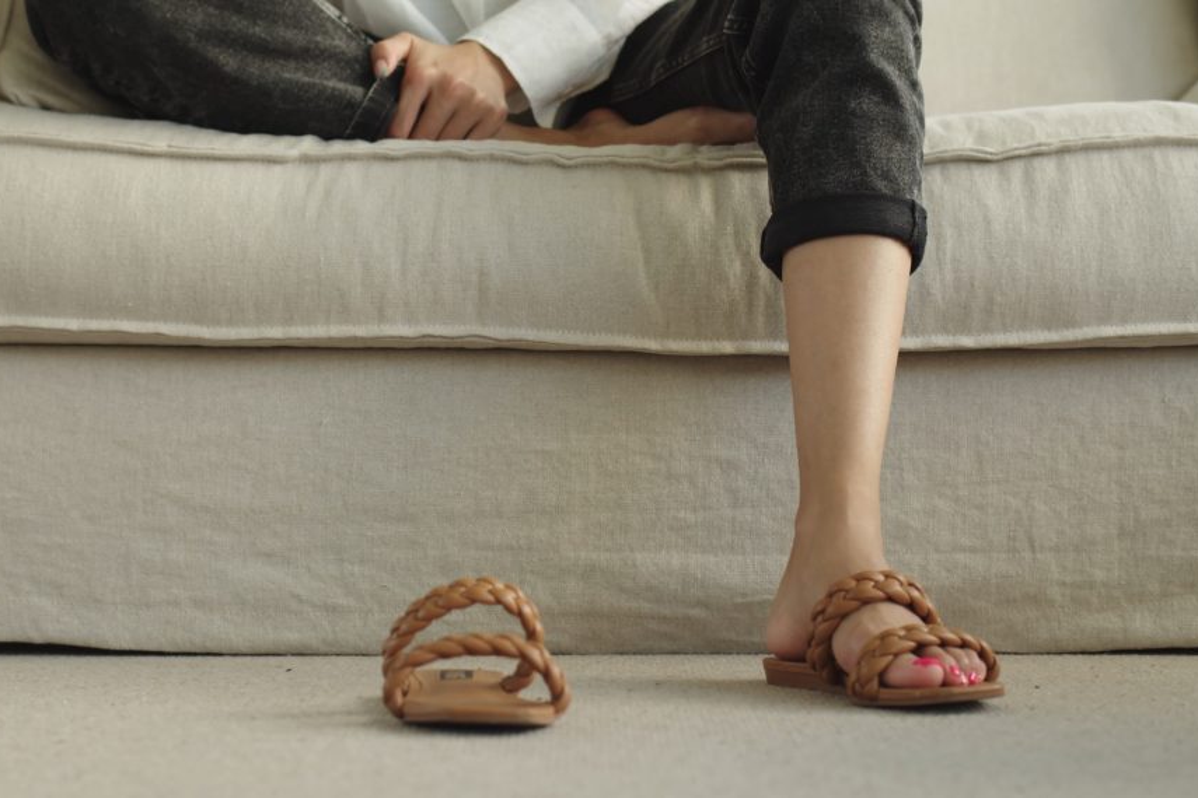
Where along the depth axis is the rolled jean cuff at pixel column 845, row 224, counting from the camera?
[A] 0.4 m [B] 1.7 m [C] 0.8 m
B
